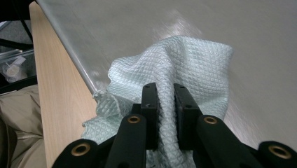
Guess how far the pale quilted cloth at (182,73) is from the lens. 15.9 cm
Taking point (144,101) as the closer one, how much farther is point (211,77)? 8.1 cm
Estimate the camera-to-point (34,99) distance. 40.8 cm
